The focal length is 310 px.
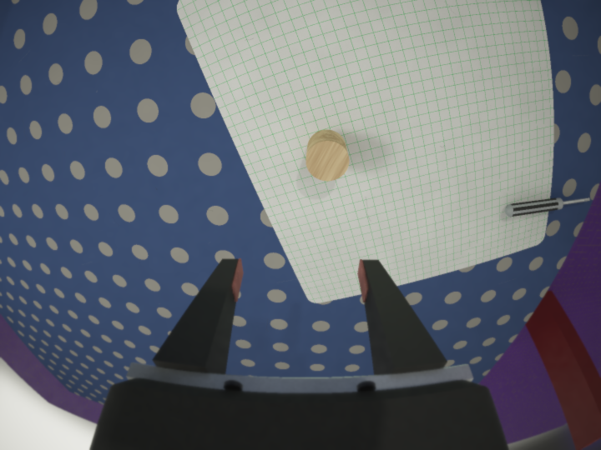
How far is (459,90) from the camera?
19.6 cm

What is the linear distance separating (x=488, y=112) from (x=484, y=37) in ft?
0.199

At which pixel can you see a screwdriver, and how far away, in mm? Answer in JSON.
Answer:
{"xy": [537, 206], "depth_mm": 231}

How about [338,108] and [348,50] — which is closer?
[348,50]

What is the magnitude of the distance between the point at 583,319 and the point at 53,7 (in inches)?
101.95

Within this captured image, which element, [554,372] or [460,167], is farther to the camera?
[554,372]

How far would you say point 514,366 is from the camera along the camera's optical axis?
1.644 m

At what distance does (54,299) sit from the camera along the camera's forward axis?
0.381m

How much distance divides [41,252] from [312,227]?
1.241ft

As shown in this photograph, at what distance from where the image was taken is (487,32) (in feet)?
0.549

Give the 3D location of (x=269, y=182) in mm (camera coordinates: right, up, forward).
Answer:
(-26, 35, 250)

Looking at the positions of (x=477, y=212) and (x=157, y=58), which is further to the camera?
(x=477, y=212)

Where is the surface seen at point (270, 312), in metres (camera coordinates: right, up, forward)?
(-0.035, -0.101, 0.342)

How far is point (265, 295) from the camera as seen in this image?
32.6 cm

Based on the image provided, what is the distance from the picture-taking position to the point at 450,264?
0.946 feet

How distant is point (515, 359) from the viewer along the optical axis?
5.219ft

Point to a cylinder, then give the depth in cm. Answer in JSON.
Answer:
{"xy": [326, 155], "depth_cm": 20.5}

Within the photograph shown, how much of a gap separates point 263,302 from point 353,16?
0.288m

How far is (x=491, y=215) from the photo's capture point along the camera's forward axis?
0.832 ft
